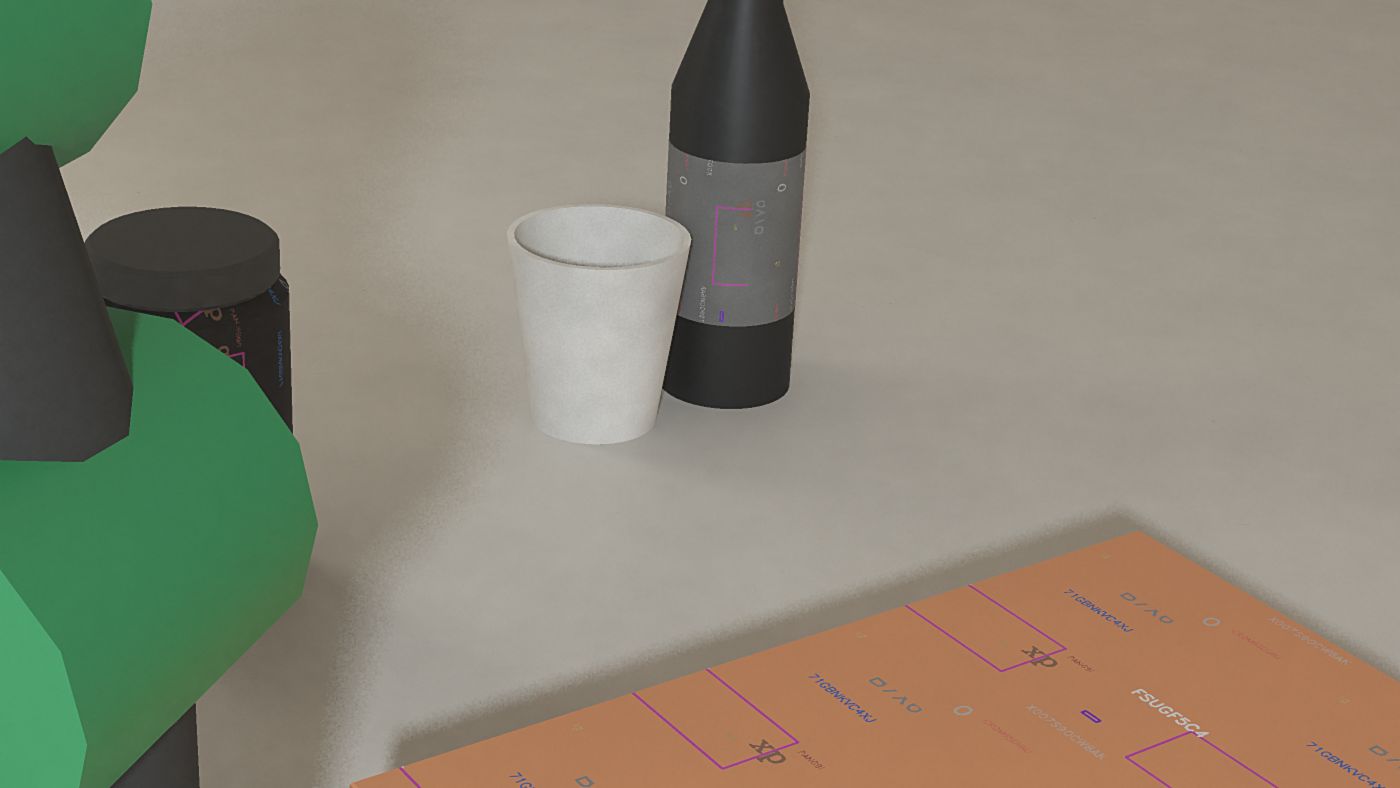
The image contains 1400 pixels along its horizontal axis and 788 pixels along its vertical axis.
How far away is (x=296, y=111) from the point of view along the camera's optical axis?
1394mm

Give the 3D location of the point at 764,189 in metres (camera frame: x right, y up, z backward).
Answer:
(0.028, 0.087, -1.003)

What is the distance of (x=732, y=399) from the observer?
1042mm

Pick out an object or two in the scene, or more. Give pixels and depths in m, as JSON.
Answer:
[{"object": "cup", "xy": [596, 316], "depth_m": 0.970}]

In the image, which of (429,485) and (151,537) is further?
(429,485)

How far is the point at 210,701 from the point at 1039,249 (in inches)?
23.15

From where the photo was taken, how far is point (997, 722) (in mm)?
712

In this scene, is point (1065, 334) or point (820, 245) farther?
point (820, 245)

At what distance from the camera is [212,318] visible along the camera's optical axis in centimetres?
80.9

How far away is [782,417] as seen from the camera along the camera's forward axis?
1.038 m

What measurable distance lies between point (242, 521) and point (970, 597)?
0.353 meters

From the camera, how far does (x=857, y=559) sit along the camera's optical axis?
0.922 meters

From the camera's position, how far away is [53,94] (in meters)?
0.450

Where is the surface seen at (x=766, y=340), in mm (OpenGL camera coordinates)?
(29, 24, -1035)

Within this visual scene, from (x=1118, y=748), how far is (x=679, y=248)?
37.1cm

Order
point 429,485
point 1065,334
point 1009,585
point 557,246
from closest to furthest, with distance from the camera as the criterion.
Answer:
point 1009,585
point 429,485
point 557,246
point 1065,334

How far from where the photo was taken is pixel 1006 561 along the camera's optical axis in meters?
0.927

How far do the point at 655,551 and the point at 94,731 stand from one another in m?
0.497
